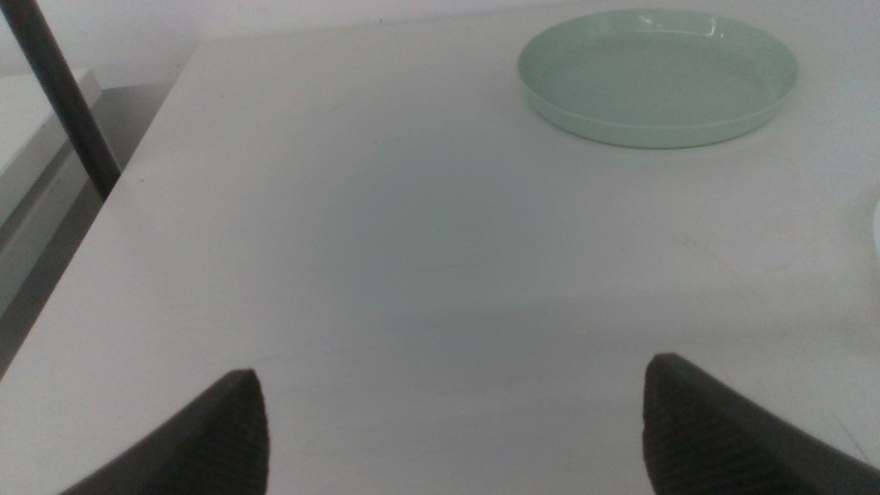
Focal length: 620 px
(1) Does the mint green bowl at <646, 77> come after or before the image centre in a left-to-right scan?
Solution: After
(2) If this photo were flipped left to right, which half would the mint green bowl at <646, 77> appear in, left or right?
Solution: Left
